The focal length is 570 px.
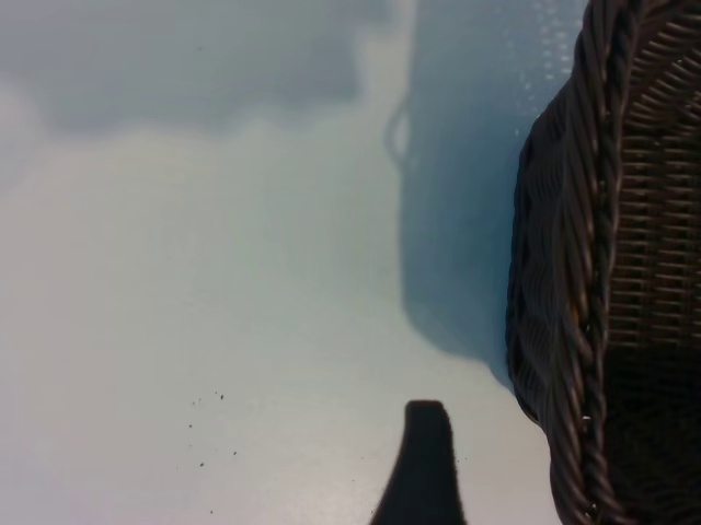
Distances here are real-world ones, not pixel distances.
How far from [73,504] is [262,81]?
174mm

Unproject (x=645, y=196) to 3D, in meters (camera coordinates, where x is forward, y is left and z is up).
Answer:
(0.229, -0.116, 0.021)

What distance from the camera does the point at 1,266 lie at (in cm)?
20.4

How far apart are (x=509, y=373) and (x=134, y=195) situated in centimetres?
16.1

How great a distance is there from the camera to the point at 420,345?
233 mm

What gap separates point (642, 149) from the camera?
0.226 meters

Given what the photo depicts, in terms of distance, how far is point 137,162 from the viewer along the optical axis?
0.210 m

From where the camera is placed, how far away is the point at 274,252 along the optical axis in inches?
8.66

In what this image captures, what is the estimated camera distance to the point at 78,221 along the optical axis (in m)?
0.208

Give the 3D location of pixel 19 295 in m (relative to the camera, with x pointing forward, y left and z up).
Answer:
(0.206, 0.122, -0.017)

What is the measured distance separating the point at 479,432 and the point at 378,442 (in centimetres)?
4.4

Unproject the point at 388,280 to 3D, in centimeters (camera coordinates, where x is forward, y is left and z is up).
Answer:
(22.9, -1.2, -1.3)

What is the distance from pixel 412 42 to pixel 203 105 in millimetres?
85

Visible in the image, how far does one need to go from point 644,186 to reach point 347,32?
0.436 feet

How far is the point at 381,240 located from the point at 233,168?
2.51 inches

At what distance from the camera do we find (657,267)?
0.765 feet

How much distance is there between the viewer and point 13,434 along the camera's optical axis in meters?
0.209

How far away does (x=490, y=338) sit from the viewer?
23.8 cm
